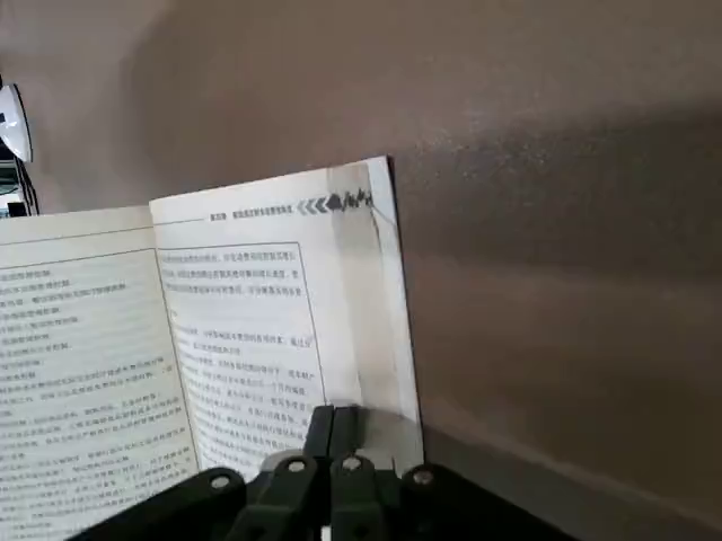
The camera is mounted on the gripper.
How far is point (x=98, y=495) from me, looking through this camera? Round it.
21 cm

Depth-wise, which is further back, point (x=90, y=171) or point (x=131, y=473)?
point (x=90, y=171)

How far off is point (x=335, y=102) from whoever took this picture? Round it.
14 cm

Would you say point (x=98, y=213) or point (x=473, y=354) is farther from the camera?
point (x=98, y=213)

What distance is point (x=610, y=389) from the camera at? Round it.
9 cm

